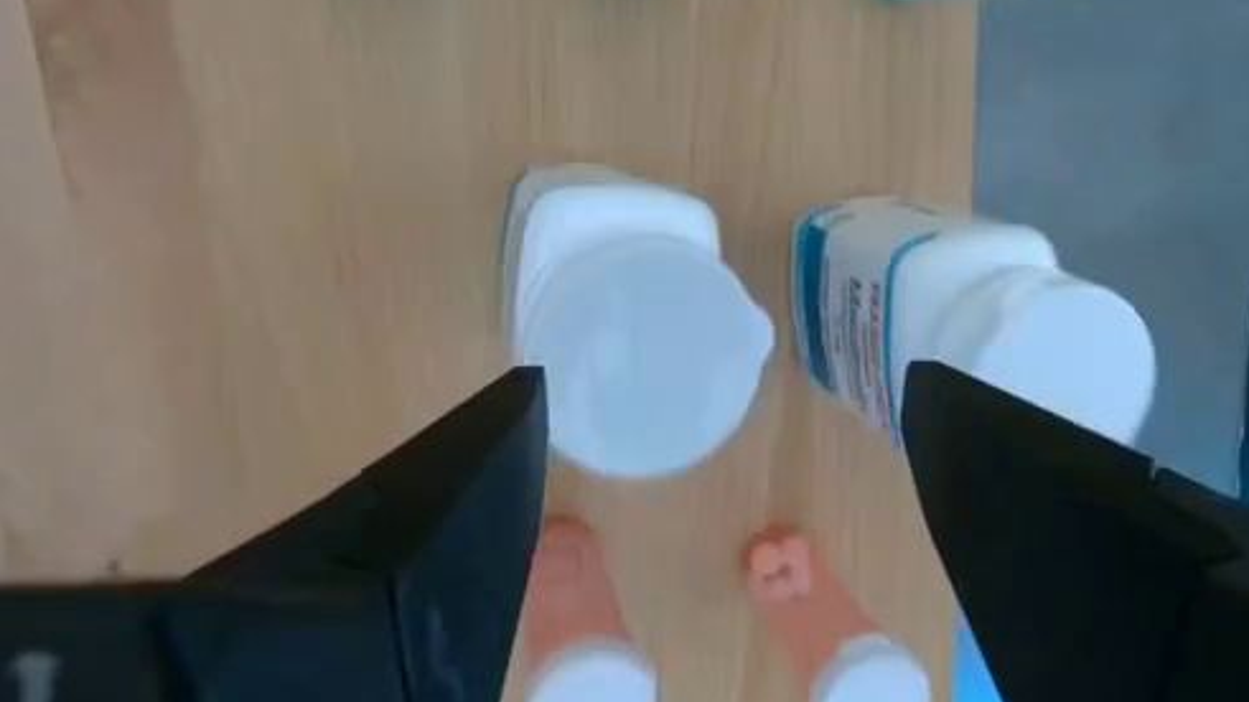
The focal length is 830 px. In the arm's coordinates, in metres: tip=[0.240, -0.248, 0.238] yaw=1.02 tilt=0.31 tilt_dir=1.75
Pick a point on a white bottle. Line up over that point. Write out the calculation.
White bottle: at (627, 337)
Going straight down, the gripper lands at: (693, 383)
Gap right in the picture ≈ -0.009 m
Gap up in the picture ≈ 0.007 m
Picture right, in the arm's axes = (cos(yaw), sin(yaw)) = (cos(1.02), sin(1.02)) = (0.523, 0.852)
Picture up, in the arm's axes = (-sin(yaw), cos(yaw)) = (-0.852, 0.523)
Move = gap right * picture right + gap up * picture up = -0.009 * (0.523, 0.852) + 0.007 * (-0.852, 0.523) = (-0.011, -0.004) m
Target = tip + move = (0.240, -0.248) + (-0.011, -0.004) = (0.229, -0.252) m
Distance to move = sqrt((-0.011)^2 + (-0.004)^2) = 0.012 m
Lined up already (within 0.02 m)? 0.012 < 0.02, so yes
